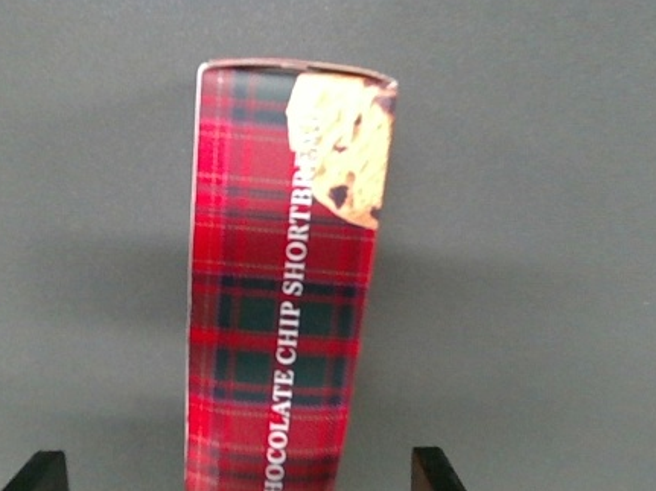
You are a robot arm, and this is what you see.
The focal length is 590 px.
What depth does the camera see the red cookie box at (283, 362) at?
[A] 13.8 centimetres
[B] 7.2 centimetres
A
Depth of the spot at (219, 34) from the viewer?
[A] 66.5 centimetres
[B] 19.6 centimetres
[C] 36.1 centimetres
B
Where along the depth axis is the spot at (235, 76), counting from the camera?
[A] 23.0 centimetres
[B] 43.6 centimetres
[C] 6.4 centimetres
[D] 12.2 centimetres
D
Could you estimate how far the spot at (93, 236) is from the camera?
[A] 10.0 centimetres
[B] 20.8 centimetres
[C] 43.1 centimetres
B
Please report the distance between the lens and the spot at (119, 403).
[A] 11.2 centimetres
[B] 22.4 centimetres
B
From the camera, how far is the spot at (353, 268)?
[A] 13.4 centimetres
[B] 5.6 centimetres
[C] 8.6 centimetres
[D] 3.6 centimetres
A
Give the depth of the spot at (527, 409) relative to the camera.
[A] 11.9 centimetres
[B] 24.1 centimetres
B
